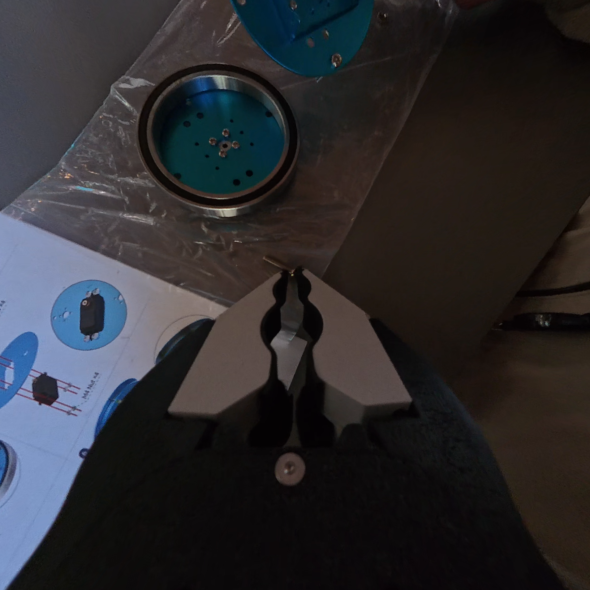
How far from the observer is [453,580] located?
0.037m

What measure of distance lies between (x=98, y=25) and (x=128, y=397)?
24.2 centimetres

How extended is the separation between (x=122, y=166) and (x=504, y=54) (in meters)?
0.288

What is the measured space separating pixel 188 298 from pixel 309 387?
0.295ft

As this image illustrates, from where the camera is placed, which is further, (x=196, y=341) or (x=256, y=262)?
(x=256, y=262)

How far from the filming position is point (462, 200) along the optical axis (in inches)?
6.79

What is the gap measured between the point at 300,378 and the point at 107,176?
17.1cm

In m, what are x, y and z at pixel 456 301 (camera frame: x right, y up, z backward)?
(0.106, -0.004, -0.163)

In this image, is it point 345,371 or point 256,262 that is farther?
point 256,262

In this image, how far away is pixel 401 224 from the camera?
0.166 meters

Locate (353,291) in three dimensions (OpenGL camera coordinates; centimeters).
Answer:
(3.8, 0.2, -15.8)

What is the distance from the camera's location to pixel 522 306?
0.170 m

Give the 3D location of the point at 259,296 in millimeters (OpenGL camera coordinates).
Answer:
(-16, -1, -109)

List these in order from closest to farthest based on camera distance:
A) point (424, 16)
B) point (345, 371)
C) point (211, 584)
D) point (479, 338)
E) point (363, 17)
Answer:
point (211, 584) < point (345, 371) < point (363, 17) < point (479, 338) < point (424, 16)

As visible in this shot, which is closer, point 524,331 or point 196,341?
point 196,341

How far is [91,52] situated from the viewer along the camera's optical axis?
16.2 centimetres

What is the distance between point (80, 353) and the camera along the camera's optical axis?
0.140m

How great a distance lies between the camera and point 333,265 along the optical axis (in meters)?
0.159

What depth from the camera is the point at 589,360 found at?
5.48 inches

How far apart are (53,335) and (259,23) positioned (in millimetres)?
190

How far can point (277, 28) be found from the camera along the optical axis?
0.117 meters

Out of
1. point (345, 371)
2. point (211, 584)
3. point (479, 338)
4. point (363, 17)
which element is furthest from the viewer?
point (479, 338)

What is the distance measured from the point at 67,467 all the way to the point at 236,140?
0.208m
